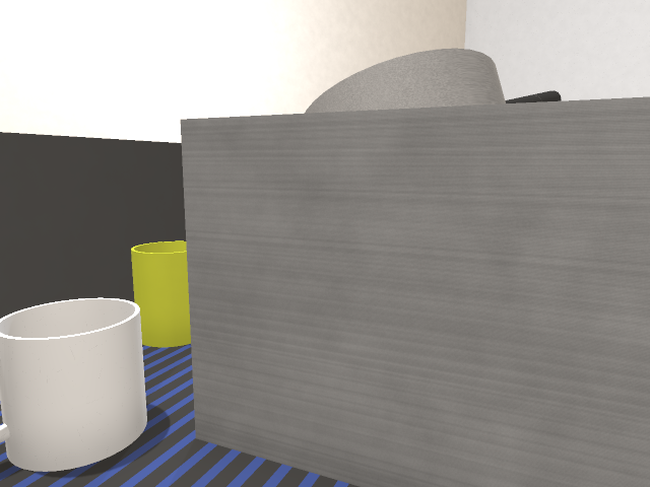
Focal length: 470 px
Question: How far is the surface at (381, 437) from where the picture was taken? A rough figure will do.
Answer: 27cm

Question: What depth would a depth sensor at the camera report for the surface at (507, 189)? A rough figure will do.
Answer: 22cm

Question: For the mug @ (161, 292) and the surface at (76, 59), which is farther from the camera?
Answer: the surface at (76, 59)

